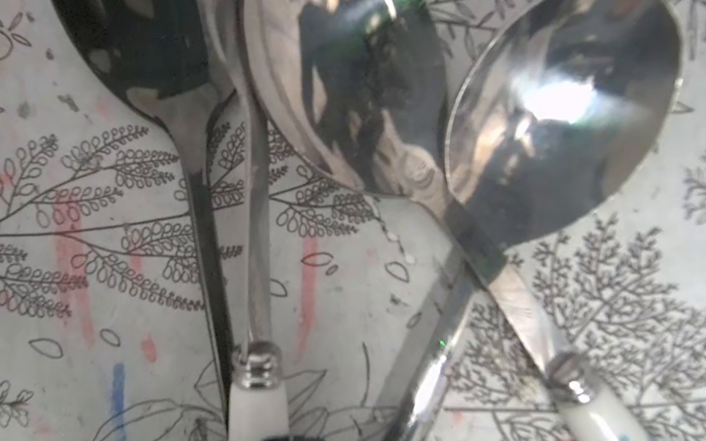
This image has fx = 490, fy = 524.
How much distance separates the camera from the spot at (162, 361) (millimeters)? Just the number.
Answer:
97
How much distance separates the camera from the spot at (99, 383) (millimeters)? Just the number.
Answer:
95
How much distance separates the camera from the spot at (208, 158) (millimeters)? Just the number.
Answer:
92
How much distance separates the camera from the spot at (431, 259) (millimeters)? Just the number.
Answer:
104
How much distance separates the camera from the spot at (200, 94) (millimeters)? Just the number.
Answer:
85
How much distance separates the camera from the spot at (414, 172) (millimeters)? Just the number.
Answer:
90
